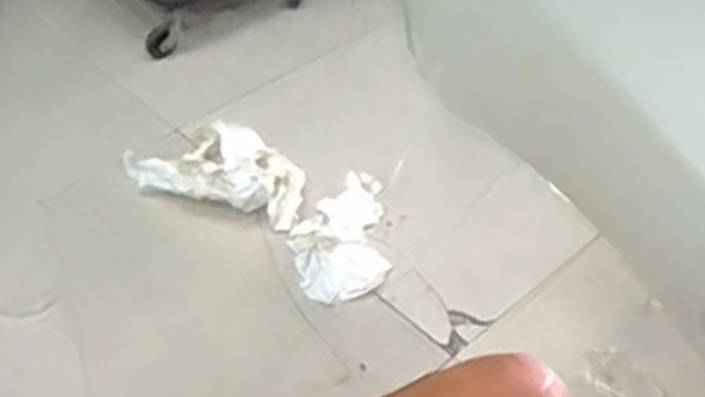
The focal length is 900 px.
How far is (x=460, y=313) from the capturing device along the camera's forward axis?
1.287 metres

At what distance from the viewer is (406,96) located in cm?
159.3

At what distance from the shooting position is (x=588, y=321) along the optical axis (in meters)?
1.265

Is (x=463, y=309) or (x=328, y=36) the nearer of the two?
(x=463, y=309)

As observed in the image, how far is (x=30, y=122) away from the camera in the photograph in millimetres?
1545

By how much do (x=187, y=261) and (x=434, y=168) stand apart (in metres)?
0.440

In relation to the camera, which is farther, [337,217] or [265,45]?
[265,45]

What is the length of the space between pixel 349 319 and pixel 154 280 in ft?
0.957

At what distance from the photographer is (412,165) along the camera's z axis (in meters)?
1.497

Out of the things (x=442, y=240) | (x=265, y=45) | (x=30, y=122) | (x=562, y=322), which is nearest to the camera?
(x=562, y=322)

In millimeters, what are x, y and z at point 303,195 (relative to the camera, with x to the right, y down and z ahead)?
(-77, -4, 1400)

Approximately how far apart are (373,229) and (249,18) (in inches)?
23.62

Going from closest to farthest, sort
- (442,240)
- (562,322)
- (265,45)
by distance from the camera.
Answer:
1. (562,322)
2. (442,240)
3. (265,45)

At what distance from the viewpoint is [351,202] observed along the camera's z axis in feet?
4.657

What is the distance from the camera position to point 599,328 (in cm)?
126.3

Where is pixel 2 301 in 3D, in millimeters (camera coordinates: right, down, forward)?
(-499, 147, 1250)

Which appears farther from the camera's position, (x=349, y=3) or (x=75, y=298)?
(x=349, y=3)

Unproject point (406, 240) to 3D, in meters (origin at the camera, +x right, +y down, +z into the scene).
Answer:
(0.083, 0.065, 1.387)

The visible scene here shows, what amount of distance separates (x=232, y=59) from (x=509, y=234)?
628 mm

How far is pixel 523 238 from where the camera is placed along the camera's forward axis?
4.542 feet

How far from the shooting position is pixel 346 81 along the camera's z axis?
5.370ft

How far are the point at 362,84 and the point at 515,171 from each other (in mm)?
330

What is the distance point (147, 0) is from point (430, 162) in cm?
61.3
